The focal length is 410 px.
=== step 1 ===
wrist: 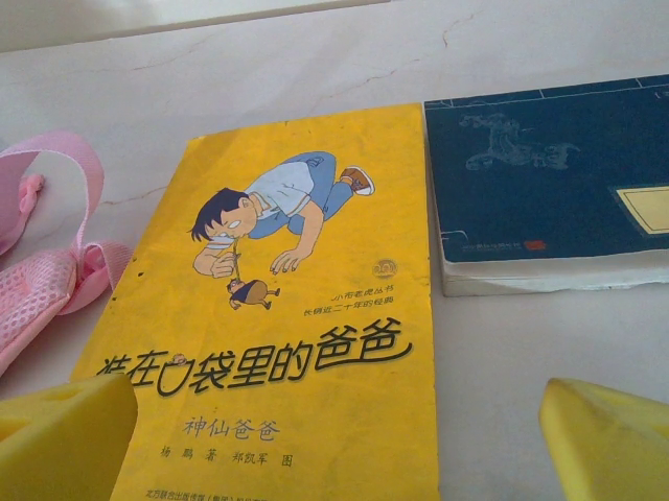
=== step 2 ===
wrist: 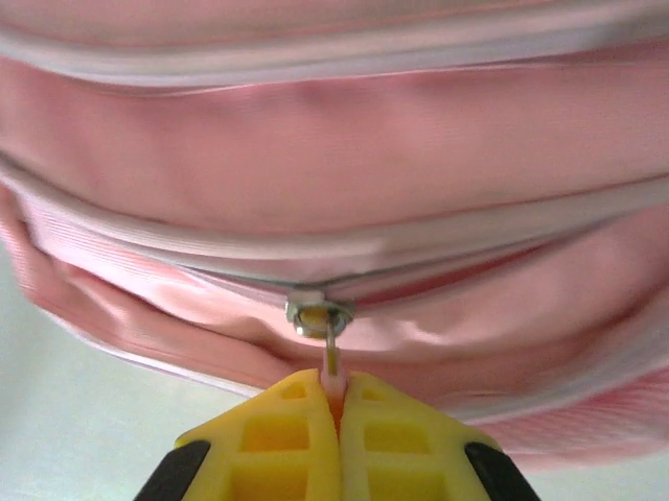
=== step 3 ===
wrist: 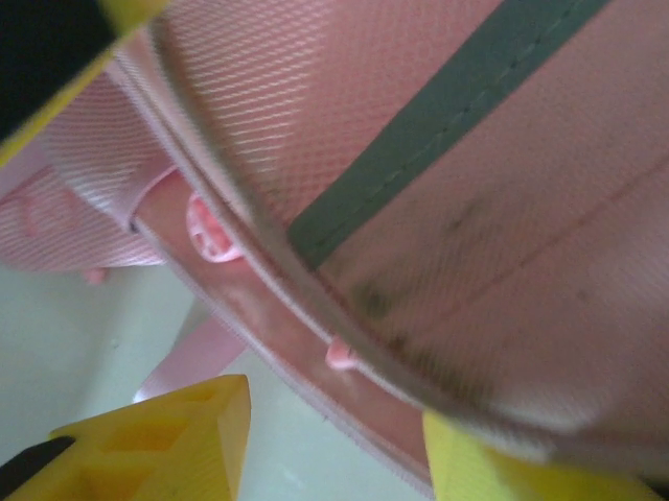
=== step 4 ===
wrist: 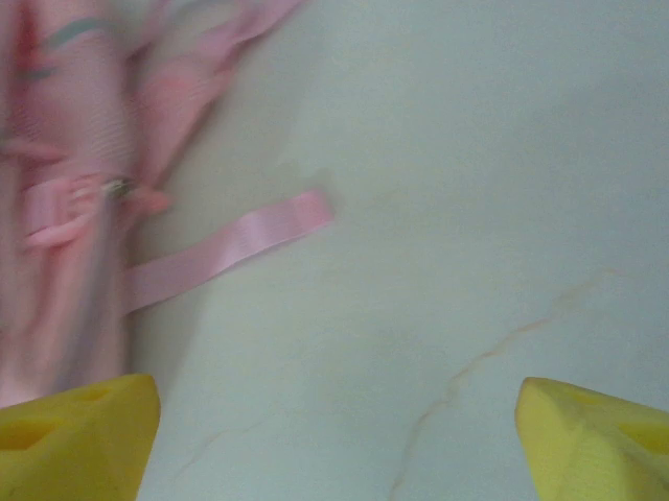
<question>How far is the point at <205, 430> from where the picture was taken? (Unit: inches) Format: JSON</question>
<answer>{"value_in": 9.0}</answer>
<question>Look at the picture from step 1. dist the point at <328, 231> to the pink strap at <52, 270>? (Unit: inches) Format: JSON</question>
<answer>{"value_in": 5.1}</answer>
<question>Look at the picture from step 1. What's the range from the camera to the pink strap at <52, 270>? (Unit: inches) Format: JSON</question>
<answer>{"value_in": 7.4}</answer>
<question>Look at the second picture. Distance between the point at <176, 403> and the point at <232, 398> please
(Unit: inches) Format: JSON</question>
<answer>{"value_in": 1.2}</answer>
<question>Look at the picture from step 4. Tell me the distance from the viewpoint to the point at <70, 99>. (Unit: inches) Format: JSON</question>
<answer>{"value_in": 9.0}</answer>
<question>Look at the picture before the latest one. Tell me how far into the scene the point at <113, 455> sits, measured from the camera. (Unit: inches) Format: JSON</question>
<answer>{"value_in": 2.4}</answer>
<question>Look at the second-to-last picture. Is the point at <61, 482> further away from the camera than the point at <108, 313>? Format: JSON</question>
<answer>{"value": false}</answer>
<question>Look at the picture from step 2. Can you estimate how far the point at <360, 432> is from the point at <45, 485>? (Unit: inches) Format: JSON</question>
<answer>{"value_in": 8.6}</answer>
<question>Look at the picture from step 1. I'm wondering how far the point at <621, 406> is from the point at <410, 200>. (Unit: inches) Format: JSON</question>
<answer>{"value_in": 4.8}</answer>
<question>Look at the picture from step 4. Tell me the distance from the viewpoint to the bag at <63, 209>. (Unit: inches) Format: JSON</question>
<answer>{"value_in": 8.0}</answer>
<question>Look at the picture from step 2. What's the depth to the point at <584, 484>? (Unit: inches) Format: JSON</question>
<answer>{"value_in": 7.0}</answer>
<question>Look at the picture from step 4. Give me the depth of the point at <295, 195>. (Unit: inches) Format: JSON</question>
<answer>{"value_in": 10.0}</answer>
